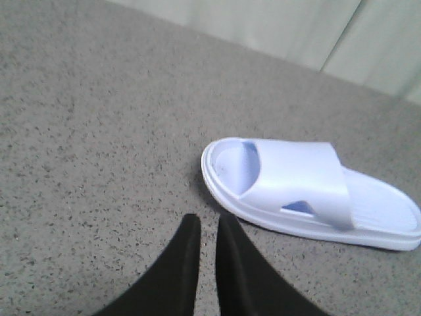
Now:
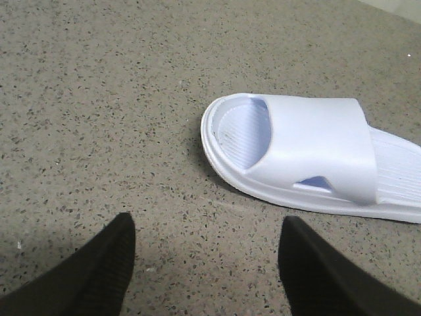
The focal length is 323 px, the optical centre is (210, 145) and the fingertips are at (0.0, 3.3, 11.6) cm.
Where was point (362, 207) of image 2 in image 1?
[342, 233]
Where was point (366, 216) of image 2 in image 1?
[347, 243]
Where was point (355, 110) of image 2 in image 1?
[329, 152]
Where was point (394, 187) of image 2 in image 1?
[369, 216]
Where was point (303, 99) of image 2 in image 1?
[286, 143]
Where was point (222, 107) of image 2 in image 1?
[219, 147]
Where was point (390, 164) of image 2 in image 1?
[365, 200]
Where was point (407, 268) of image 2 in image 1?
[389, 289]
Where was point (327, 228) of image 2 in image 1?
[313, 251]
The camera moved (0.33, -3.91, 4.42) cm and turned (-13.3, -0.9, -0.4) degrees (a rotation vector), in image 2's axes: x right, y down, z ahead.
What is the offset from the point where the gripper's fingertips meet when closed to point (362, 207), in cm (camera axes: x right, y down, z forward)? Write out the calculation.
Match in image 1: (342, 233)
Lens distortion: small
With the camera's turn undone = (342, 233) rotated by (13.3, 0.9, 0.4) degrees = (343, 157)
Shift in y = 157 - 207 = -50 px
Pixels from centre = 157 - 145 = 12 px
Depth = (focal length * move down - pixels from centre * move ahead) / shift = (323 * (-3.91) - 12 * 4.42) / (-50) = (-1262.93 - 53.04) / (-50) = -1315.97 / (-50) = 26.3 cm
Right of the camera ~ 12.1 cm
Down from the camera ~ 5.0 cm
Offset = (right, down, depth) - fingertips = (12.1, 5.0, 26.3) - (0.0, 3.3, 11.6) = (12.1, 1.7, 14.7) cm
Between the fingers? no
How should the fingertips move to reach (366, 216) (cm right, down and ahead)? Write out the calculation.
Match in image 1: (347, 243)
Lens distortion: small
With the camera's turn undone = (347, 243) rotated by (13.3, 0.9, 0.4) degrees = (347, 166)
Shift in y = 166 - 216 = -50 px
Pixels from centre = 166 - 145 = 21 px
Depth = (focal length * move down - pixels from centre * move ahead) / shift = (323 * (-3.91) - 21 * 4.42) / (-50) = (-1262.93 - 92.82) / (-50) = -1355.75 / (-50) = 27.1 cm
Right of the camera ~ 12.8 cm
Down from the camera ~ 5.9 cm
Offset = (right, down, depth) - fingertips = (12.8, 5.9, 27.1) - (0.0, 3.3, 11.6) = (12.8, 2.6, 15.5) cm
Between the fingers? no
